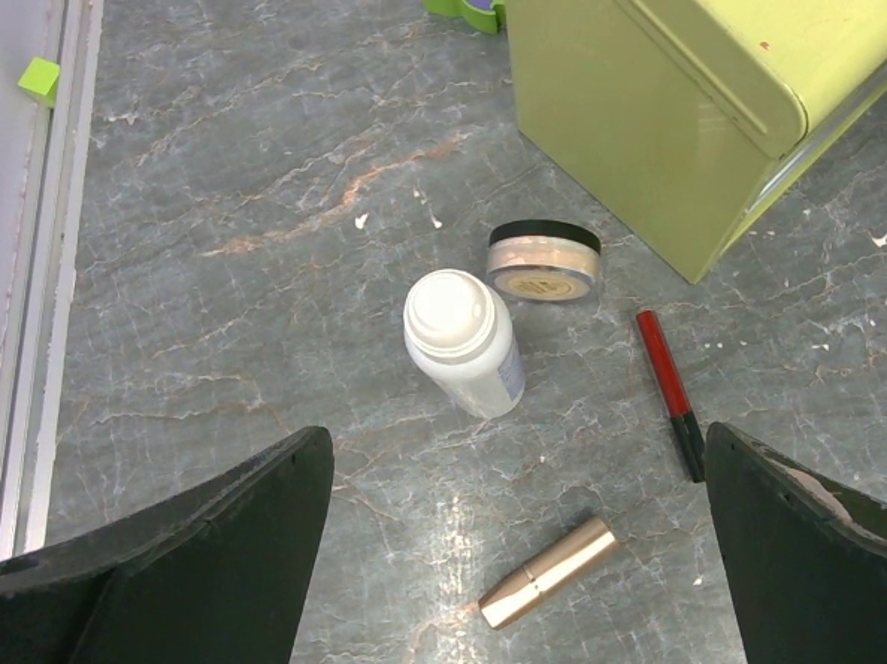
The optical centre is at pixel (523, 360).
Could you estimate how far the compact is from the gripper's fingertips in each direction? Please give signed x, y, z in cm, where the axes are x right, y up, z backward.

(1.1, 7.3, -17.8)

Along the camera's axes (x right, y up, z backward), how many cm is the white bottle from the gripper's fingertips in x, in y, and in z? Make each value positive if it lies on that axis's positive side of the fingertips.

(-2.1, 3.0, -8.1)

